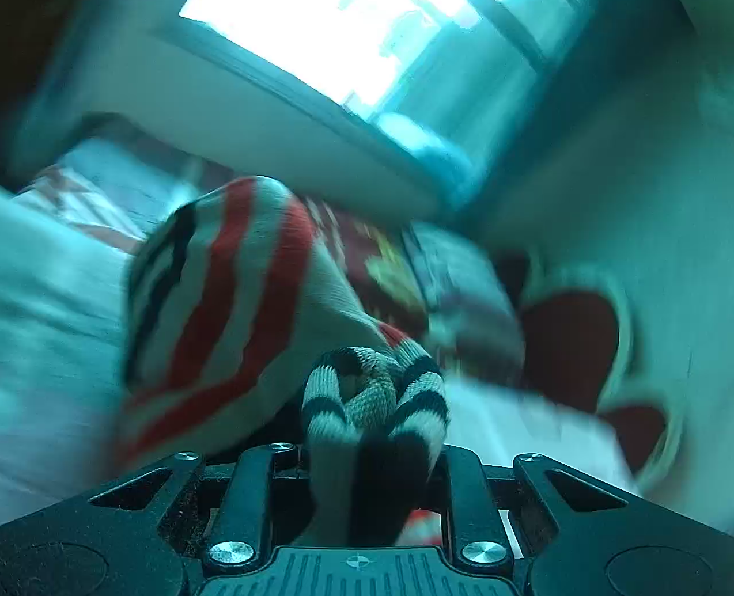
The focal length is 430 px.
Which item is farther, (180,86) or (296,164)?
(296,164)

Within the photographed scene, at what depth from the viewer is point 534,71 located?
1.77m

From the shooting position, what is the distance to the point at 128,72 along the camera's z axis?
1320 mm

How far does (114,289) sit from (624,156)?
7.395 ft

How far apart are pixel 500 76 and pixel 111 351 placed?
214.2 cm

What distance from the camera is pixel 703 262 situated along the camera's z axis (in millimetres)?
1360

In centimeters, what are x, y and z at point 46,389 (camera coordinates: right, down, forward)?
(-21.1, 5.6, 22.2)

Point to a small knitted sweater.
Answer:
(220, 307)

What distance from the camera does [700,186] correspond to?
1452mm

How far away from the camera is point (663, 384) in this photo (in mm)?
1331

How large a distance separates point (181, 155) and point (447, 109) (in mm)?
1263

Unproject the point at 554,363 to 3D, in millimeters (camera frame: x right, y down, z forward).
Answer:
(805, 271, 1715)

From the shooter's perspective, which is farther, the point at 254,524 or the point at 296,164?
the point at 296,164

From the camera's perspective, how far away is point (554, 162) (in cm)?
199.5

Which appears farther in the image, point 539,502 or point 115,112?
point 115,112

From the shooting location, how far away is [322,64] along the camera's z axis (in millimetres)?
1710

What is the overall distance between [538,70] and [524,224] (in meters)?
0.82

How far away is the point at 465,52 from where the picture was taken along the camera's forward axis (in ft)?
5.85
